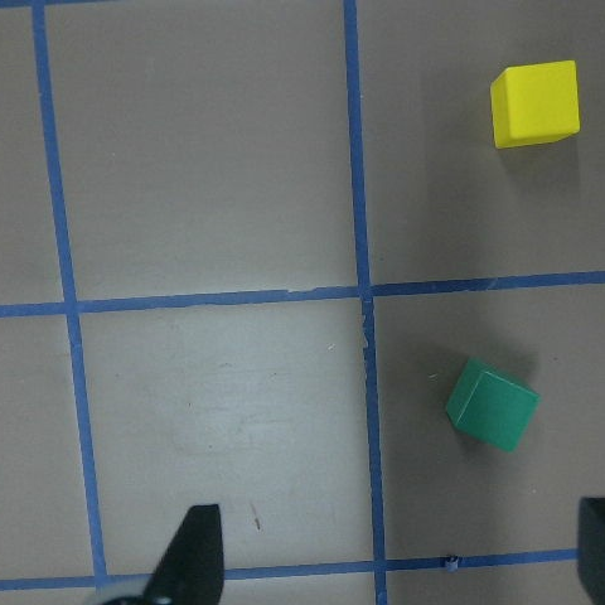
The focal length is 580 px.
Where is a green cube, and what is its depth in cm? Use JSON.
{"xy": [490, 406], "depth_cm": 43.8}
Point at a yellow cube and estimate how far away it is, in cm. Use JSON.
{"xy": [536, 97], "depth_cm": 41.4}
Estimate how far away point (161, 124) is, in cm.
45.8
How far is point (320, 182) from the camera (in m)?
0.465
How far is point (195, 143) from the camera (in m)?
0.460
